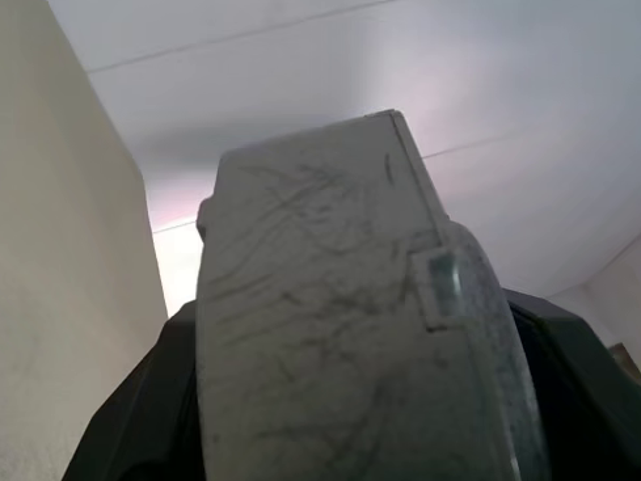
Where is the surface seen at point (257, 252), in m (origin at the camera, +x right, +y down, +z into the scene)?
(-0.009, 0.002, 0.071)

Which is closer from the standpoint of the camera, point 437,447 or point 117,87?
point 437,447

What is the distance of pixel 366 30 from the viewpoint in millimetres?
869

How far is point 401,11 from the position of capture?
857mm

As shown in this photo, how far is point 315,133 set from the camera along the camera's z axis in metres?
0.089

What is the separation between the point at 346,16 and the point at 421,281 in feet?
2.839

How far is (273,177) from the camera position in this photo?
8.2cm

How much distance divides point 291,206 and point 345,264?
1.4cm

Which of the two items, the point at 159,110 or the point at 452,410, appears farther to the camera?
the point at 159,110

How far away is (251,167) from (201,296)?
0.087 ft

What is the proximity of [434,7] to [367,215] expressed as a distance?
894 millimetres

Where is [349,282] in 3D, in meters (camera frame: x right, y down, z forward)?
(0.004, 0.005, 0.066)

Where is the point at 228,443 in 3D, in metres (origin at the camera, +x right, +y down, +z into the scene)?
(-0.011, 0.024, 0.059)

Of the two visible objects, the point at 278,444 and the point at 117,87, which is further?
the point at 117,87

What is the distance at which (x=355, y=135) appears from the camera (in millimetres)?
87

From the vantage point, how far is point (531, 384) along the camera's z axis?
0.067 meters

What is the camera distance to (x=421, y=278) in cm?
6.5

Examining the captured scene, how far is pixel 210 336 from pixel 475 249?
0.037 metres

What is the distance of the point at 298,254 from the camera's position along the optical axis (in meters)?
0.070

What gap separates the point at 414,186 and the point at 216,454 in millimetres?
45

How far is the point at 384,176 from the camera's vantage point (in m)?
0.078
